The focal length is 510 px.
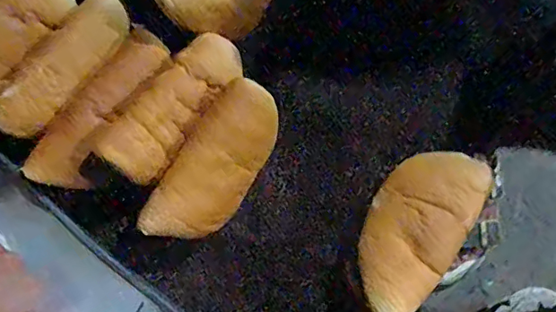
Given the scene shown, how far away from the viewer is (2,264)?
0.364 m

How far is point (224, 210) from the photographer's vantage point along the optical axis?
0.420 meters

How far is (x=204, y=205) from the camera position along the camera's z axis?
40.7cm

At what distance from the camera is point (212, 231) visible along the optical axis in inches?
16.86

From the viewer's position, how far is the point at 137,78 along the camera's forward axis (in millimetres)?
421

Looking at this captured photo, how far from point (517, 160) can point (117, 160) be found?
56.3 centimetres

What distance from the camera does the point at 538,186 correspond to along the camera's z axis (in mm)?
733

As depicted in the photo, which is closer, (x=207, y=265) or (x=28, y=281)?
(x=28, y=281)

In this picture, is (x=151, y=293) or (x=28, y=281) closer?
(x=28, y=281)

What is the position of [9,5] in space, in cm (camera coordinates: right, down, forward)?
(-22.3, -12.5, 42.3)

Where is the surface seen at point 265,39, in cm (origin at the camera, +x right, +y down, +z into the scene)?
(-1.1, -10.5, 45.7)

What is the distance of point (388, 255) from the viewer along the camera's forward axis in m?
0.379

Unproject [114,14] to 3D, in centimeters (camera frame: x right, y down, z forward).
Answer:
(-13.8, -11.9, 42.9)

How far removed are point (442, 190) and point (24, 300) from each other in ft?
1.049

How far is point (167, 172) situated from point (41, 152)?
101mm

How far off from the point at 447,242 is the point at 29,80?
0.358m

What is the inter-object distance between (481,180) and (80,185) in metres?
0.319

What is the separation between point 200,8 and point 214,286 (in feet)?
0.766

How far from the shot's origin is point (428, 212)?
39.0 cm

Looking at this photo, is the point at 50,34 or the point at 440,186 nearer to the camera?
the point at 440,186

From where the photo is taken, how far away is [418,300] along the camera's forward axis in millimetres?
376
